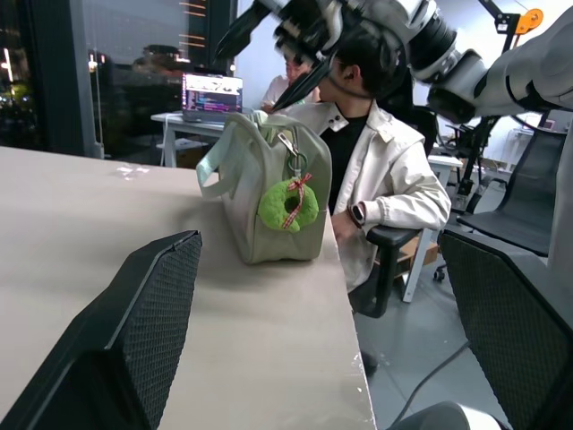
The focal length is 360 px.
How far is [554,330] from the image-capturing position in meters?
0.06

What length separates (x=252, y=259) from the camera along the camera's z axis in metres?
0.40

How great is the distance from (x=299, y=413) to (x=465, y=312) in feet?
0.62

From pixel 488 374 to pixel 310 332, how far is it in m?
0.25

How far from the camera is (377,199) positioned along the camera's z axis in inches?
35.89

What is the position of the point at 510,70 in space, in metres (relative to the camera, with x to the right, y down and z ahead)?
(0.228, -0.150, 0.355)

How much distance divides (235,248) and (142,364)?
14.87 inches

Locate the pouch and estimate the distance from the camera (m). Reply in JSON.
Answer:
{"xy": [246, 193], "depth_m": 0.377}

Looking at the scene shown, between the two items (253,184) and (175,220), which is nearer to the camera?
(253,184)

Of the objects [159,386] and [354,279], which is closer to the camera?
[159,386]

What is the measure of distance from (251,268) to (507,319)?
34.2 cm

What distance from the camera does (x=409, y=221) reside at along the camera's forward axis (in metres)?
0.90

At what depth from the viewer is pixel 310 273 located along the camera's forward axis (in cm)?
40.4

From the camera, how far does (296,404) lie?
0.25m

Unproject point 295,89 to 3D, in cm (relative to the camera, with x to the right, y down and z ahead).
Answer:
(0.9, -14.0, 38.4)

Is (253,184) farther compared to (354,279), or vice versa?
(354,279)

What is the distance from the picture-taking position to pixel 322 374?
0.27m

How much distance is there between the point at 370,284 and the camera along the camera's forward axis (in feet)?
3.40
